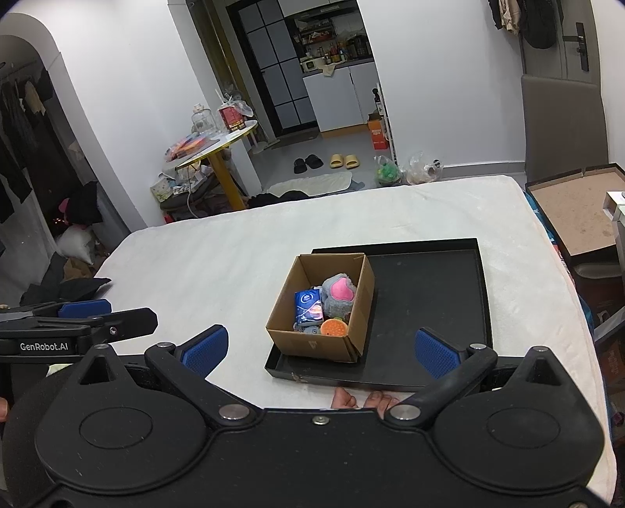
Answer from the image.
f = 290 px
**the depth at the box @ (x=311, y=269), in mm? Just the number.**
579

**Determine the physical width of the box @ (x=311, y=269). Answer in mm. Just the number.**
161

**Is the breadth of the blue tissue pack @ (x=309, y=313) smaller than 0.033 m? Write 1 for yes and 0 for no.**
0

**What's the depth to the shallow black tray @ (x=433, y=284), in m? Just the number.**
0.526

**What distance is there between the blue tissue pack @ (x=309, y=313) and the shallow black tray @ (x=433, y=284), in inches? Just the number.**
9.4

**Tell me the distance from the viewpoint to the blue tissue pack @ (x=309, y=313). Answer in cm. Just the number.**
50.6

